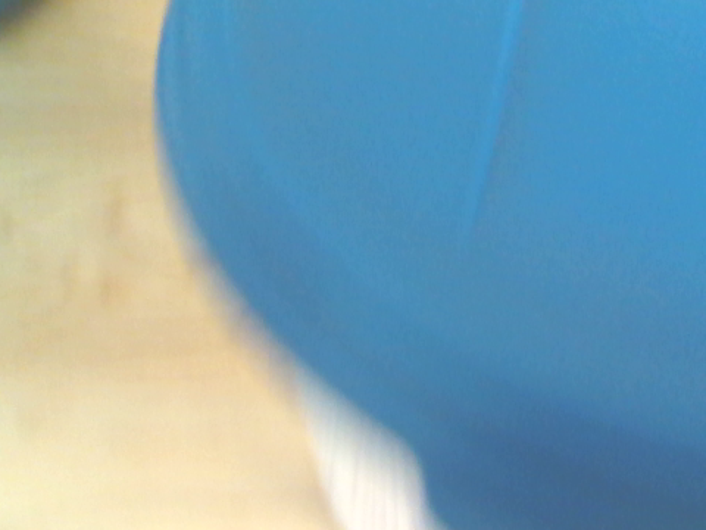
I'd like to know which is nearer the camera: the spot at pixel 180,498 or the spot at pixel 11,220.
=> the spot at pixel 180,498
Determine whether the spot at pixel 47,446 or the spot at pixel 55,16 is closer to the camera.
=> the spot at pixel 47,446
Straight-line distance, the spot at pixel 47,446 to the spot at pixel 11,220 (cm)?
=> 8.8 centimetres
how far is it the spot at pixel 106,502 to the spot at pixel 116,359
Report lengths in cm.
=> 4.8 centimetres
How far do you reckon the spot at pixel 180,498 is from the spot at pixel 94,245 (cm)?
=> 9.8 centimetres
